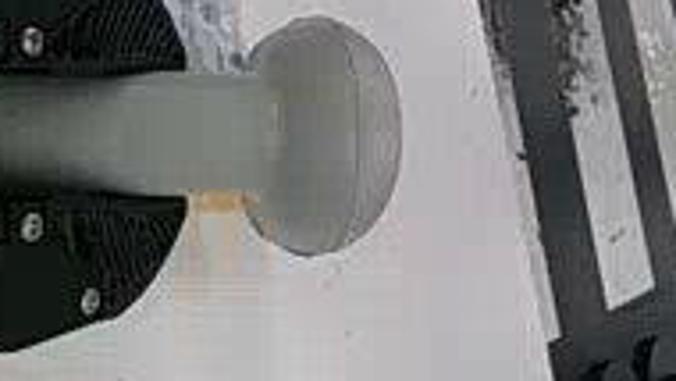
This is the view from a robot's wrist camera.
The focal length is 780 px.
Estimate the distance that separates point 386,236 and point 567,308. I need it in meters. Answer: 1.82
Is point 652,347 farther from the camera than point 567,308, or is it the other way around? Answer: point 652,347
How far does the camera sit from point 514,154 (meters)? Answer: 2.09
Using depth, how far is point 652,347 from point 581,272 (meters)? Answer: 0.49
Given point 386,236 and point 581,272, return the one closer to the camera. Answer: point 386,236
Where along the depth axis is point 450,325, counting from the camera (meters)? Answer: 0.52
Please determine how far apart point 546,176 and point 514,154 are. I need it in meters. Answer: 0.17
